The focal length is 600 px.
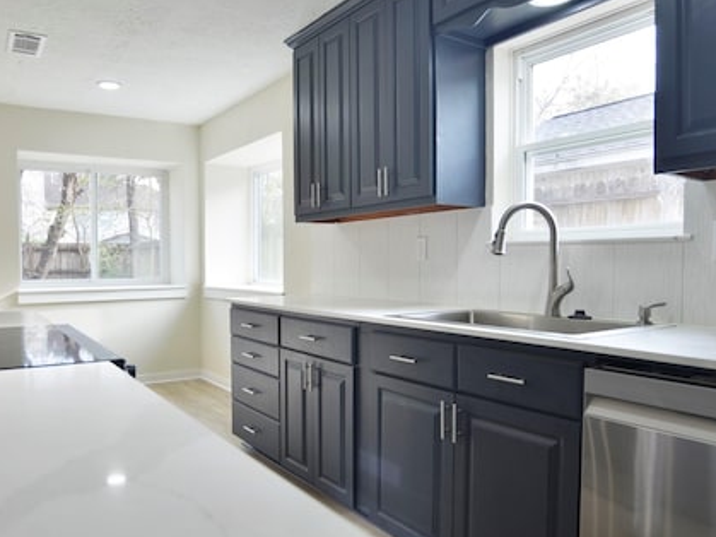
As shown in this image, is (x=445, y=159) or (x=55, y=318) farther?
(x=55, y=318)

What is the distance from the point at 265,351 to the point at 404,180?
112cm

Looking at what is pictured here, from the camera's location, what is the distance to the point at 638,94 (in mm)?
2231

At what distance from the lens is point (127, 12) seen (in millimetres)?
2868

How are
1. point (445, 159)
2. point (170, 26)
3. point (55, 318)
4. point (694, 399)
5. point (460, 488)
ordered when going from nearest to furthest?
1. point (694, 399)
2. point (460, 488)
3. point (445, 159)
4. point (170, 26)
5. point (55, 318)

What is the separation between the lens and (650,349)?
1.46m

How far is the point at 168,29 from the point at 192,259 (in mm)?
2492

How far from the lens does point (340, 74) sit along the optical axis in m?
2.95

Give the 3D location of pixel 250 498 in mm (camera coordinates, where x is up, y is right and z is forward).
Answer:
(-210, -99, 528)

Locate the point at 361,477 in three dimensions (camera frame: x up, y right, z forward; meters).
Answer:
(-0.84, 0.01, 2.38)

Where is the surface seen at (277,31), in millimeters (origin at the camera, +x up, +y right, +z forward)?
(1268, -440, 3221)

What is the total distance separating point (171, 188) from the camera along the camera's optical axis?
531 centimetres

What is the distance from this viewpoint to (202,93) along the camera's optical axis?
4.26m

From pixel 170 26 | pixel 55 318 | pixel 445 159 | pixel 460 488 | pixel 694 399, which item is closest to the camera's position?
pixel 694 399

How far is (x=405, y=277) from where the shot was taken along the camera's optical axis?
299 cm

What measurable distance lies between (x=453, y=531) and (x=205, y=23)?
261cm

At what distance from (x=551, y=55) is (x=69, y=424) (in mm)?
2379

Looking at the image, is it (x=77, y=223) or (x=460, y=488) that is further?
(x=77, y=223)

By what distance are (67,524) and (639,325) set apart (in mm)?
1817

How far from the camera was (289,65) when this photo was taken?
12.4 ft

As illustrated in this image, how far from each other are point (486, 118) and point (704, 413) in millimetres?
1608

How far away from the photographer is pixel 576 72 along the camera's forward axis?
2.46 m

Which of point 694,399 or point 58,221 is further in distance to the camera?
point 58,221
